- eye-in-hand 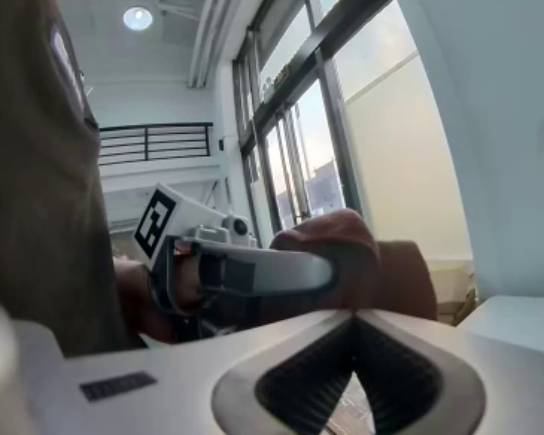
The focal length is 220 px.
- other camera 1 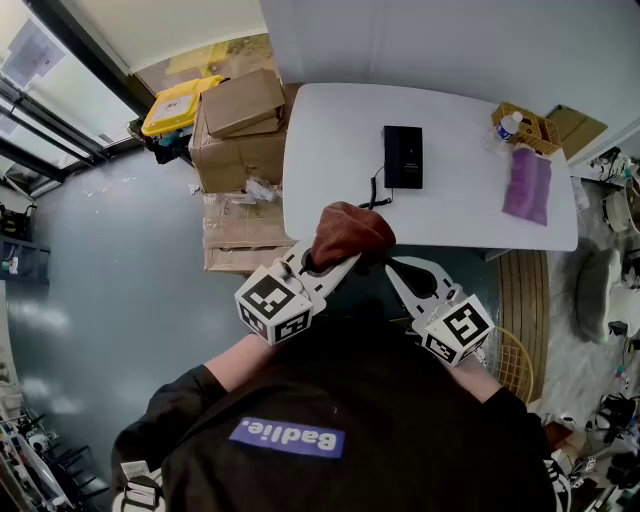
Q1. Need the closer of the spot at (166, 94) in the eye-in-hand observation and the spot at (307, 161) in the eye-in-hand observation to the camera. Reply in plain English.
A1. The spot at (307, 161) in the eye-in-hand observation sits closer.

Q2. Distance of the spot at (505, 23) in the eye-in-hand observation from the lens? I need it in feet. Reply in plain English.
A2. Around 1.0 feet.

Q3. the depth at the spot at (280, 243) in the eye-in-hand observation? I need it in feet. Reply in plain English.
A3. The depth is 0.6 feet.

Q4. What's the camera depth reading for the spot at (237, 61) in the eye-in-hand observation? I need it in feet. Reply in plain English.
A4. Looks like 12.7 feet.

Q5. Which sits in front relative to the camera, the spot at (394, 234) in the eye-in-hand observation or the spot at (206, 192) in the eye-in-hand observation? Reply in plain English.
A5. the spot at (394, 234) in the eye-in-hand observation

